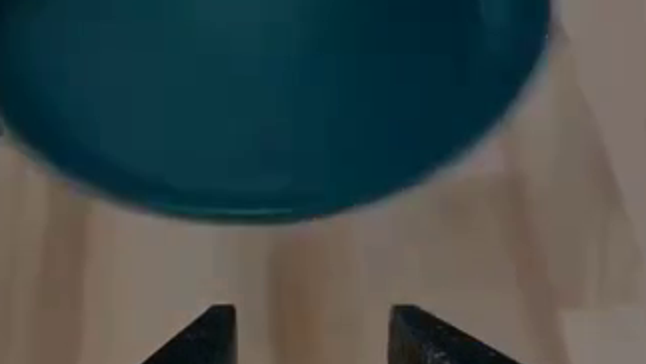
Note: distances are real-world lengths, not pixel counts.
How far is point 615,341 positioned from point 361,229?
5.32 inches

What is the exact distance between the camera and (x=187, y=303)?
34.6 centimetres

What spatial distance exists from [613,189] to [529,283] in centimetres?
7.0

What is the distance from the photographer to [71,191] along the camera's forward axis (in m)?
0.390

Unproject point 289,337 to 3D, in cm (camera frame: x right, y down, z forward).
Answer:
(-1.8, 8.1, 33.2)

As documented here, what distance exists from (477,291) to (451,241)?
3.0 centimetres

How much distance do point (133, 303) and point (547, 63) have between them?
27.6 cm

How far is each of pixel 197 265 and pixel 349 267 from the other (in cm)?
8.5

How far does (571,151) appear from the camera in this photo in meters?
0.367

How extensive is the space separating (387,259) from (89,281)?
6.66 inches

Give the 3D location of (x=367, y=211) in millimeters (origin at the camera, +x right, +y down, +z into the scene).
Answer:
(23, 17, 363)

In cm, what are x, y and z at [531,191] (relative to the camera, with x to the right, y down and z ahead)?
(11.0, 0.6, 35.8)

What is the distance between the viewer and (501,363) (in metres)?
0.083

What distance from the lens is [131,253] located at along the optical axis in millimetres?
365

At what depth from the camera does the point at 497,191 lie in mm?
360

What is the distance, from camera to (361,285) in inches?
13.46

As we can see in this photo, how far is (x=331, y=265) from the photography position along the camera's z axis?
349 millimetres

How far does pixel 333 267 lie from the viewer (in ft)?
1.143
